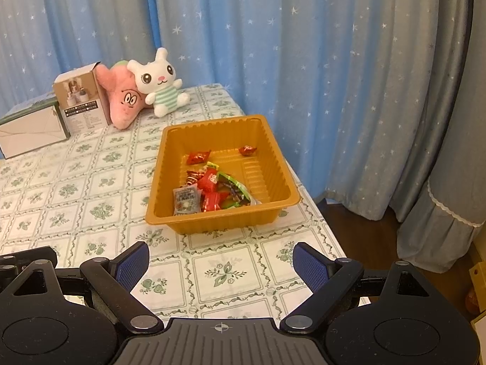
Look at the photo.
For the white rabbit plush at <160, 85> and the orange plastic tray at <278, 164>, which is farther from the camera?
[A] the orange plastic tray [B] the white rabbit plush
B
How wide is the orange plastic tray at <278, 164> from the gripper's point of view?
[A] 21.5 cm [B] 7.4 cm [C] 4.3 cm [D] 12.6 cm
A
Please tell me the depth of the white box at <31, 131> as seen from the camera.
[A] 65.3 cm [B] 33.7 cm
A
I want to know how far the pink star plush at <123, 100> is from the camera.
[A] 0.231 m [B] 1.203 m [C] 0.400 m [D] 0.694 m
D
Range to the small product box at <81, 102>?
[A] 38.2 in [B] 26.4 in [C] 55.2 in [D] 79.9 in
B
